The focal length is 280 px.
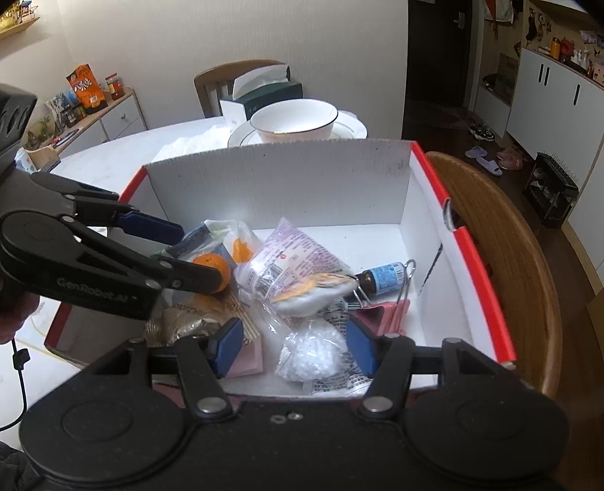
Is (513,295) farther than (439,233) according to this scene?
Yes

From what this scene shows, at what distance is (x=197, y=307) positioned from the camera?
0.633 feet

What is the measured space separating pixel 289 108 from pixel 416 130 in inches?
81.93

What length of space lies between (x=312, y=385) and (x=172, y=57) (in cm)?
137.9

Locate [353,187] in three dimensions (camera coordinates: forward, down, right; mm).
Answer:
(277, -72, 59)

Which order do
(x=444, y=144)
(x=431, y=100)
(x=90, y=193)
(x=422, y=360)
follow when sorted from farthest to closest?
(x=431, y=100)
(x=444, y=144)
(x=90, y=193)
(x=422, y=360)

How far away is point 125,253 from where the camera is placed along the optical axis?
0.122 meters

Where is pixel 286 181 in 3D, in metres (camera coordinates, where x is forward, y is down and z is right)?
(0.276, -0.077, -0.009)

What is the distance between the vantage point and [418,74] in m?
2.110

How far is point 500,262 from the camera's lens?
0.937 feet

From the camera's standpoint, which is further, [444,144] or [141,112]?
[444,144]

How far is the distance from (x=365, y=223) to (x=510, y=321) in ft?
0.698

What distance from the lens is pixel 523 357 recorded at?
0.202 m

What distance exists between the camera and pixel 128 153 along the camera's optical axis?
55.0 cm

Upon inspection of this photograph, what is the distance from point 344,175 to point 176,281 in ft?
0.628

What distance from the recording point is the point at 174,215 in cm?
31.0

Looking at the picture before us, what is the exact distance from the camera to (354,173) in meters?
0.264

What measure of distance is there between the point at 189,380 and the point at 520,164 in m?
2.448

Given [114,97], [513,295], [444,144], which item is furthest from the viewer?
[444,144]

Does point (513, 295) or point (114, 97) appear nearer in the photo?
point (513, 295)

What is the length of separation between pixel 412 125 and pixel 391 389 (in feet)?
8.164

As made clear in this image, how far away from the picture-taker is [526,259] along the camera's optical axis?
0.774ft

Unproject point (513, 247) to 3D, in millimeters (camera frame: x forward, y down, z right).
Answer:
(261, -12, 258)
